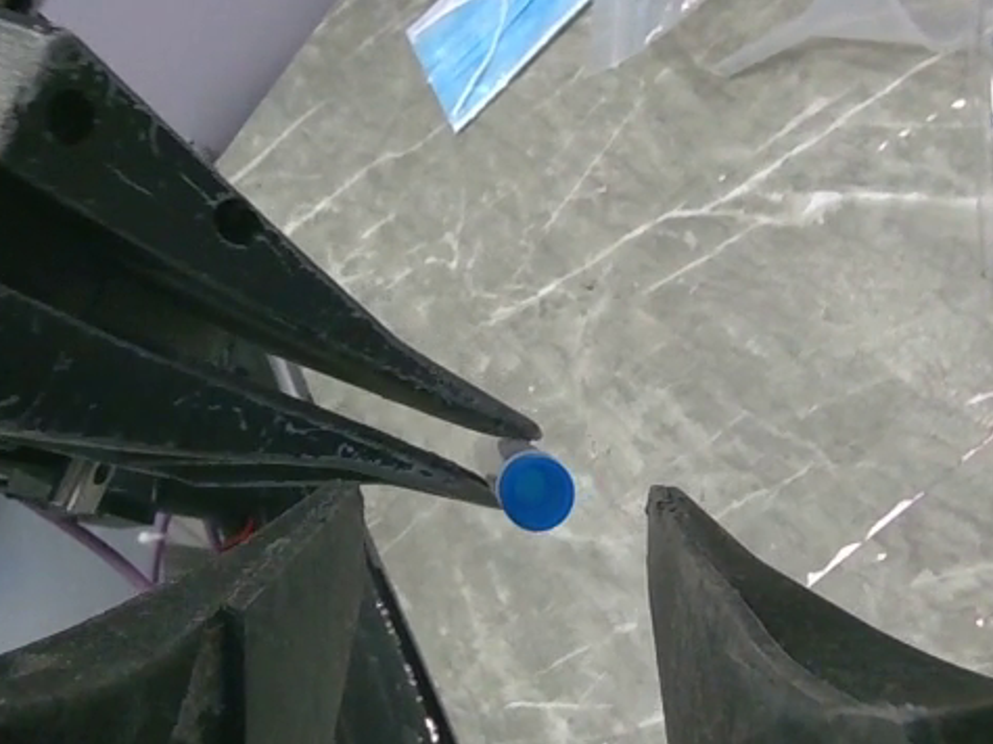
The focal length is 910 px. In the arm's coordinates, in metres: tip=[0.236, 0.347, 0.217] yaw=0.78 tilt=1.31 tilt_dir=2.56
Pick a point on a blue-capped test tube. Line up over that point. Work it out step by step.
Blue-capped test tube: at (523, 471)
Spot straight below the gripper: (897, 622)
Offset right in the picture ≈ 0.000 m
Offset up in the picture ≈ 0.007 m
Picture right, in the arm's axes = (cos(yaw), sin(yaw)) = (cos(0.78), sin(0.78)) = (0.711, 0.703)
Picture up, in the arm's axes = (-sin(yaw), cos(yaw)) = (-0.703, 0.711)
Move = offset right * picture right + offset up * picture up = 0.000 * (0.711, 0.703) + 0.007 * (-0.703, 0.711) = (-0.005, 0.005) m
Target = tip + move = (0.236, 0.347) + (-0.005, 0.005) = (0.231, 0.352) m
Distance to move = sqrt((-0.005)^2 + 0.005^2) = 0.007 m
Already lined up (within 0.02 m)? 0.007 < 0.02, so yes
